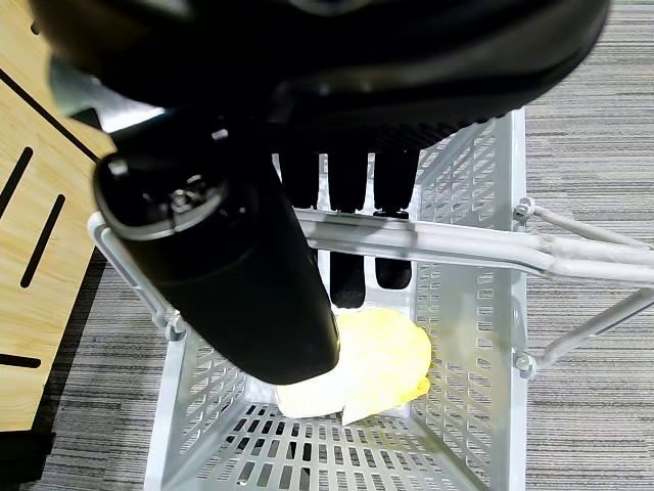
> What depth does the camera see the spot at pixel (511, 457) at? Use a full sentence.
The z-distance from the camera to the spot at pixel (511, 457) is 21.3 cm.
> Tell me how far into the scene the spot at pixel (7, 446) sits, measured from the camera. Use a full sentence.
Measured from the camera, the spot at pixel (7, 446) is 50.4 cm away.
> Need to know how much deeper the spot at pixel (456, 395) is than the spot at pixel (549, 272). Use a full sentence.
The spot at pixel (456, 395) sits deeper in the scene than the spot at pixel (549, 272), by 18.2 cm.
> Estimate the depth separation of the spot at pixel (597, 70) relative to the spot at pixel (280, 342). Use a full sentence.
The extra depth of the spot at pixel (597, 70) over the spot at pixel (280, 342) is 83.3 cm.
